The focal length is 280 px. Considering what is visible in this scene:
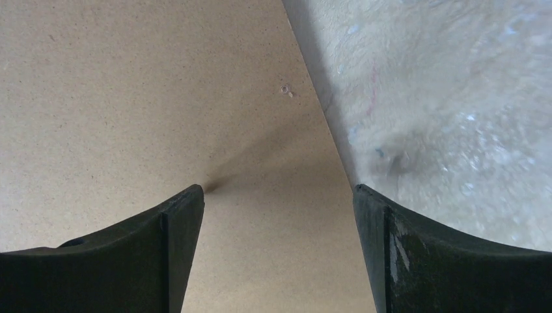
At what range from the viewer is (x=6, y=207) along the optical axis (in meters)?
0.18

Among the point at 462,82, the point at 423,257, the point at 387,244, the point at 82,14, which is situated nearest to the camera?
the point at 423,257

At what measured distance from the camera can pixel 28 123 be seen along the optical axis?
0.535ft

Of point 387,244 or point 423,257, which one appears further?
point 387,244

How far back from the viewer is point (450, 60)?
12.4cm

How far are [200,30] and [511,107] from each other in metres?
0.15

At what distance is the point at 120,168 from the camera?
16.8 centimetres

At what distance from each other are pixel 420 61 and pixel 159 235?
0.429 ft

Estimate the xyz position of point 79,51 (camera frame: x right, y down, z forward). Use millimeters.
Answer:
(-109, -59, 151)

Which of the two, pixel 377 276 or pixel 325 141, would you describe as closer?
pixel 377 276

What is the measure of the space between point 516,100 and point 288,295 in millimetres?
167

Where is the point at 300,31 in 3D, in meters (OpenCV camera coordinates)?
(0.010, -0.066, 0.143)

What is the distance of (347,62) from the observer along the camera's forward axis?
141mm

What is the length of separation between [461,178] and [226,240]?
0.14 meters

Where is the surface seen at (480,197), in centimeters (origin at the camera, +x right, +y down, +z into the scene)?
(10.1, 1.8, 14.2)

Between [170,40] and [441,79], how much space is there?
0.441ft

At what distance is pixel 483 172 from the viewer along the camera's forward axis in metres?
0.14

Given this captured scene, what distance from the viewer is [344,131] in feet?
0.51

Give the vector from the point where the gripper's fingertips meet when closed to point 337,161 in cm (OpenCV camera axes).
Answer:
(3.3, -1.5, 1.0)

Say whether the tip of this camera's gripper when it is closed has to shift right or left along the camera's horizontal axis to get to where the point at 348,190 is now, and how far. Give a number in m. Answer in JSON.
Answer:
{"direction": "right", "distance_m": 0.040}

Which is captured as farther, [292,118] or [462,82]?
[292,118]

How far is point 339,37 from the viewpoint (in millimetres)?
137

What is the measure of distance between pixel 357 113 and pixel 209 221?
0.358ft

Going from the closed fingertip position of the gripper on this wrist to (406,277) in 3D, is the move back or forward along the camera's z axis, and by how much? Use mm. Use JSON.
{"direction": "back", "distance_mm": 62}

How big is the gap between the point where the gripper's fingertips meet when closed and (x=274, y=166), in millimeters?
21

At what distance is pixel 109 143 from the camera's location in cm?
16.4

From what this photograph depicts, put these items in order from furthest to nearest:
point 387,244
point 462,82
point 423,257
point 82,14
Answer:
point 82,14
point 462,82
point 387,244
point 423,257
